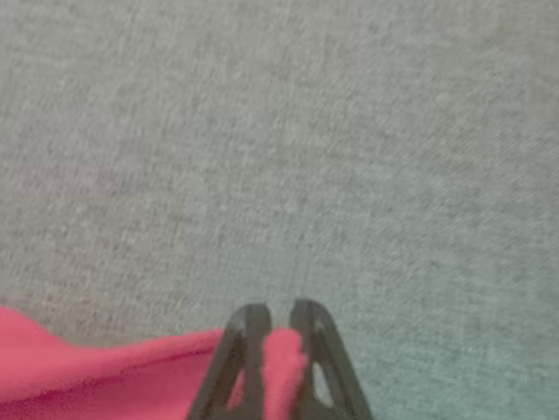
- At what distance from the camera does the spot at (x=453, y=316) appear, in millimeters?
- approximately 141 millimeters
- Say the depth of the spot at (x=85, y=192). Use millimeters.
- approximately 155 millimeters
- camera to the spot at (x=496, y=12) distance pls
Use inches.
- approximately 7.2 inches
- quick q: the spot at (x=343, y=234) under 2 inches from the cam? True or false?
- false
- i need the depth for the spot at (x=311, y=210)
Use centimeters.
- approximately 15.3 centimeters
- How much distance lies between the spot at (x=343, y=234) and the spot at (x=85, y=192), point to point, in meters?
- approximately 0.061 meters
